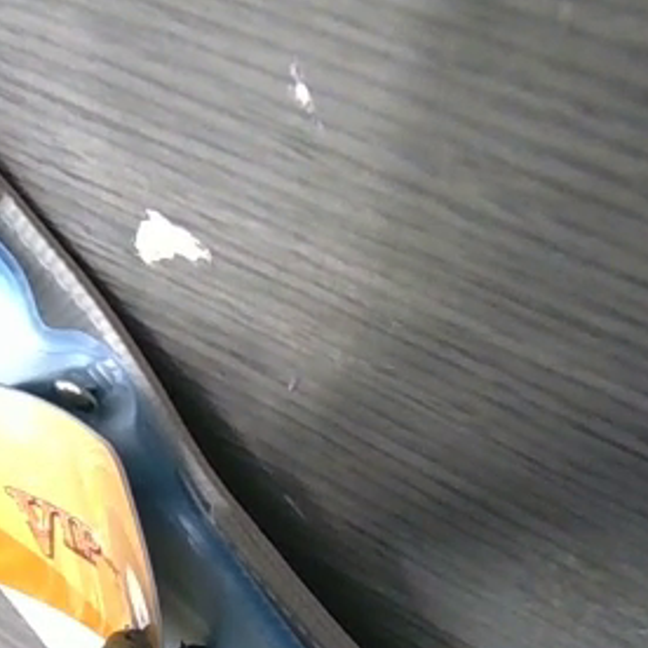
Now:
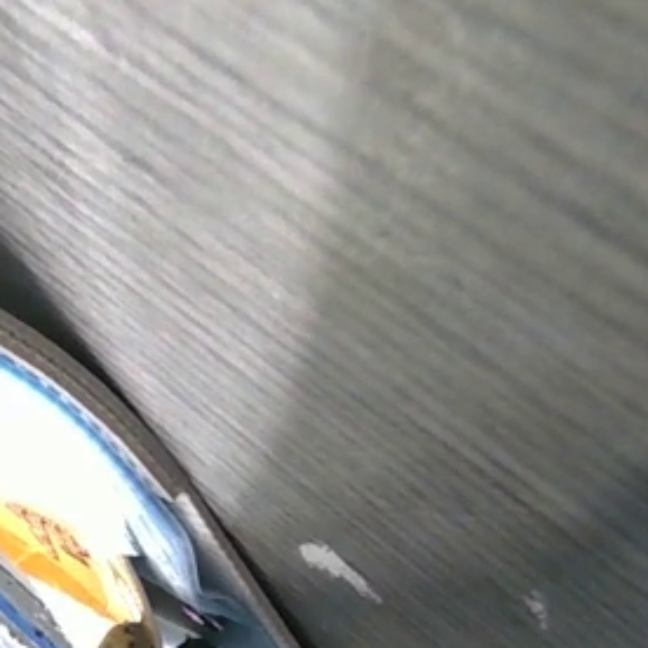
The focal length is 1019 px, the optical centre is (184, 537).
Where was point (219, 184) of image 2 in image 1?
out of view
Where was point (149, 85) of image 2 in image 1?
out of view
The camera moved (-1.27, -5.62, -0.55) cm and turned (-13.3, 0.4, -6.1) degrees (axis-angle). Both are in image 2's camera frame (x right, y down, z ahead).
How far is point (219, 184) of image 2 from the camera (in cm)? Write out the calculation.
Match in image 1: out of view, so can't triangulate
Depth by eye ≈ 6.3 cm
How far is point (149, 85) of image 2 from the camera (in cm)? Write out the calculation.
Match in image 1: out of view, so can't triangulate
Depth by eye ≈ 6.1 cm
